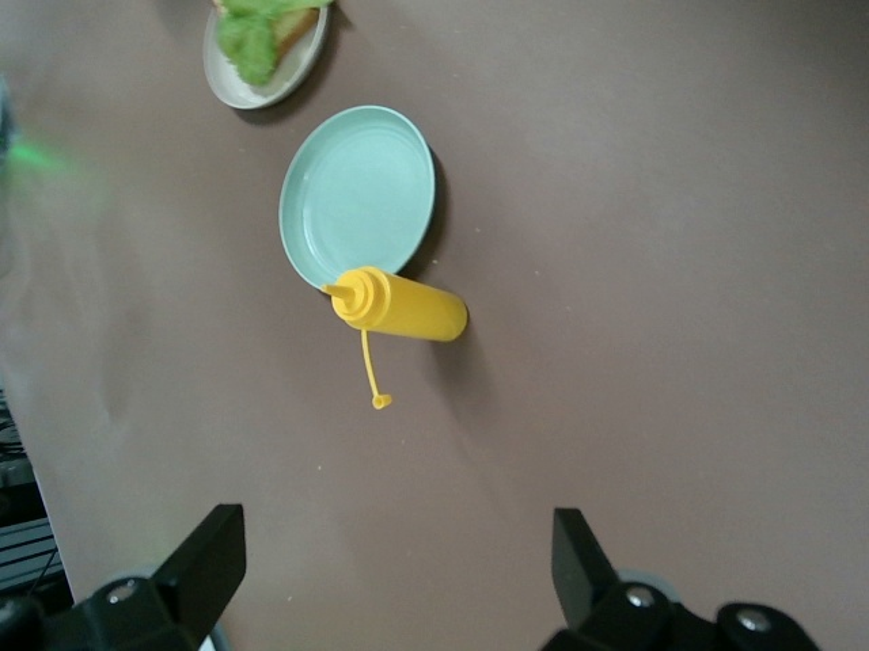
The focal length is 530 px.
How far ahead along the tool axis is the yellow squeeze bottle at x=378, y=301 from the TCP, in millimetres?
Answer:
209
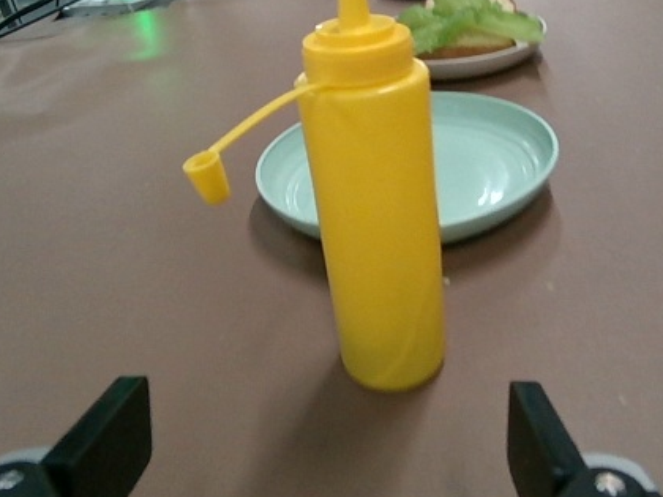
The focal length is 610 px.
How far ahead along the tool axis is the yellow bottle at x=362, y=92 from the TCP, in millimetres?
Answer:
33
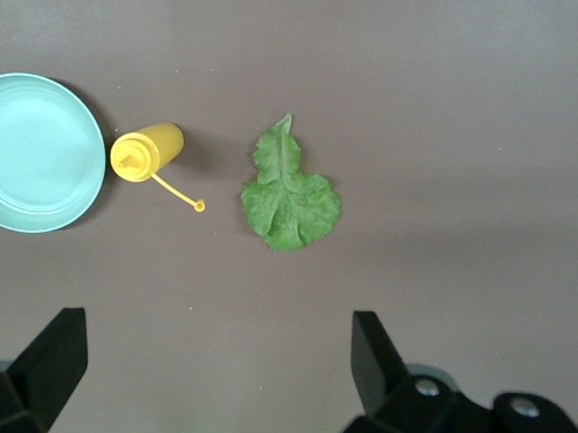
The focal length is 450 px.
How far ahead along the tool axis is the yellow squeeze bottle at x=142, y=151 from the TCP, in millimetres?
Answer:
261
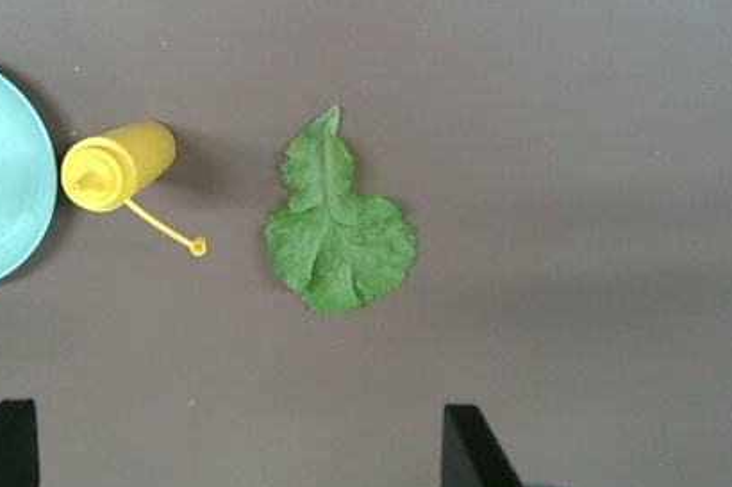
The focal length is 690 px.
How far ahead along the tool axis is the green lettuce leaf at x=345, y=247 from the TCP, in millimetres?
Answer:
398
